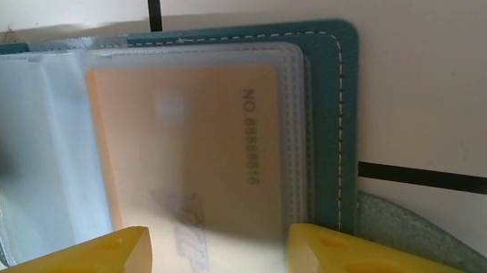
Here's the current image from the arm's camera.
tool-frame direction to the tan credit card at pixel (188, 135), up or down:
up
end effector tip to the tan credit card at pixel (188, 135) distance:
3.0 centimeters
